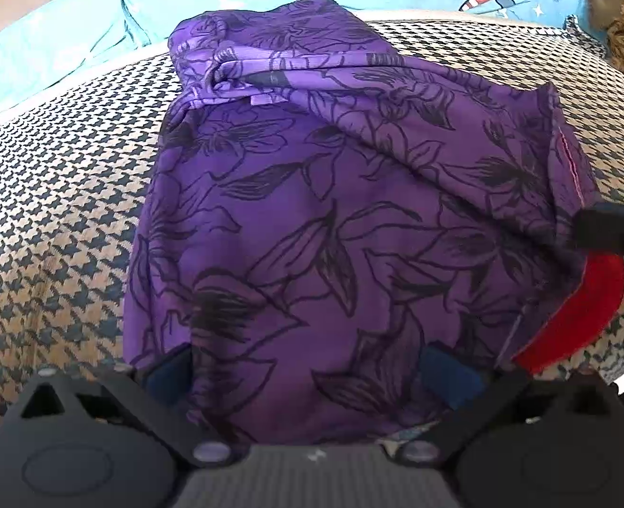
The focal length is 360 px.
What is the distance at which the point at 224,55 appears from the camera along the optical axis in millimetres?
248

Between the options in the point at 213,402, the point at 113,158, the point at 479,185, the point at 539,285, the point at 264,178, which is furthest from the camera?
the point at 113,158

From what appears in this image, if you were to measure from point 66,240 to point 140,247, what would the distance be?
8.3 centimetres

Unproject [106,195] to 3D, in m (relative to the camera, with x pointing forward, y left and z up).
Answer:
(0.230, 0.153, 0.044)

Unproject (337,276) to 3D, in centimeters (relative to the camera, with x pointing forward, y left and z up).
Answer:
(15.9, -1.1, -1.0)

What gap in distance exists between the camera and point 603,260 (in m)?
0.145

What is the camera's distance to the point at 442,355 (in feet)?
0.366

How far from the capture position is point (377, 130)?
0.710 feet

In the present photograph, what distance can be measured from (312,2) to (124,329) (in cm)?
44.8

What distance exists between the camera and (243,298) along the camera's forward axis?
153 mm

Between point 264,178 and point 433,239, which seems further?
point 264,178

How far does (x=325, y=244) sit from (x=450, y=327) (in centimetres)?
7.0

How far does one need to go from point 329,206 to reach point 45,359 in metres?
0.179

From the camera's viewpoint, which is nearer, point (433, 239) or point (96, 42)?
point (433, 239)

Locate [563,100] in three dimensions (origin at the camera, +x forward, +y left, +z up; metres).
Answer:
(0.281, -0.266, 0.166)

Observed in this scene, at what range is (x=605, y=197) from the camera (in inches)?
7.34

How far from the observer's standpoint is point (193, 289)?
155 millimetres

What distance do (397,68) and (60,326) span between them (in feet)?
0.896

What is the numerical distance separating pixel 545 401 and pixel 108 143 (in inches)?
14.37

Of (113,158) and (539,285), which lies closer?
(539,285)

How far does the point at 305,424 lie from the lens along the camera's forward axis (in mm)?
129

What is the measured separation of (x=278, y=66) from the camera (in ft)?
0.790

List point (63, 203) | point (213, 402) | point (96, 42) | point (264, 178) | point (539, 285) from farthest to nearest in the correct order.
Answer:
point (96, 42), point (63, 203), point (264, 178), point (539, 285), point (213, 402)
